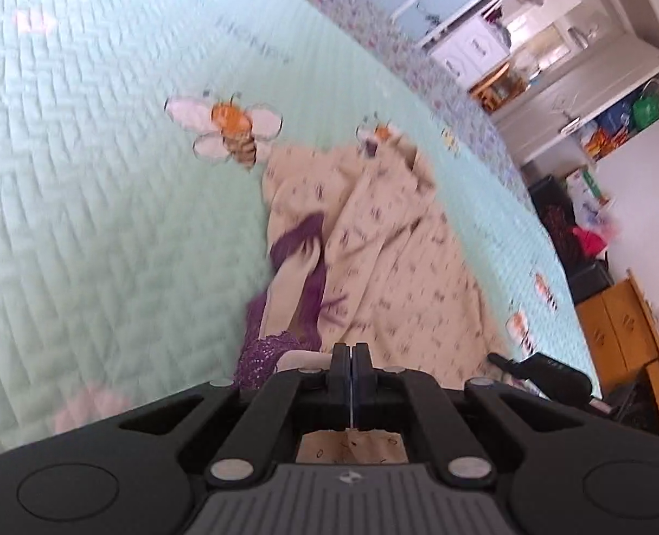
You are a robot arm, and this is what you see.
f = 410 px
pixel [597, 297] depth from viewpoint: 1.5 m
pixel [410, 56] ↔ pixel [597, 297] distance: 1.3 m
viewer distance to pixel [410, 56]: 1.2 m
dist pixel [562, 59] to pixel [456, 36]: 1.3 m
